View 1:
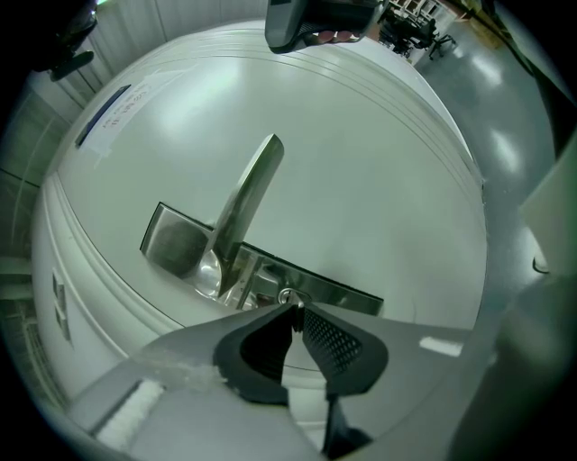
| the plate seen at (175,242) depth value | 12.9 cm. |
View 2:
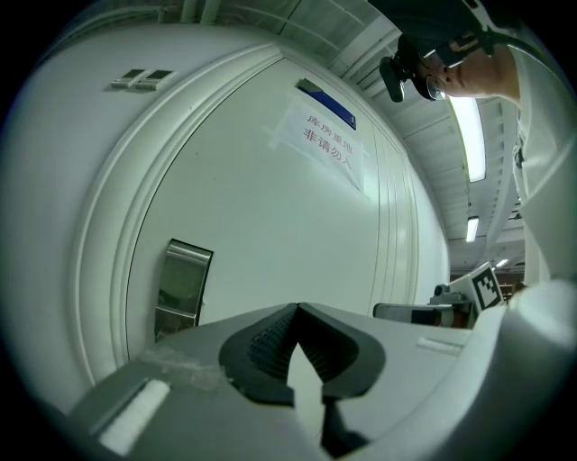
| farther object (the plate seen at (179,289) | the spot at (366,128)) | The spot at (366,128). |
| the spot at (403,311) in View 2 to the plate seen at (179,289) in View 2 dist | 31.3 cm. |
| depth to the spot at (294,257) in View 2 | 26.5 cm. |
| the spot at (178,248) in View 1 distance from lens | 12.9 cm. |
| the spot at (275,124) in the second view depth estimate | 27.8 cm. |
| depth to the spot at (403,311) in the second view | 12.9 cm. |
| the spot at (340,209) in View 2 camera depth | 33.8 cm. |
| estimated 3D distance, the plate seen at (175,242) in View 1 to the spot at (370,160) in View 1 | 29.5 cm. |
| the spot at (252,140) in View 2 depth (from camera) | 24.9 cm. |
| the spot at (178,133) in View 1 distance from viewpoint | 14.9 cm. |
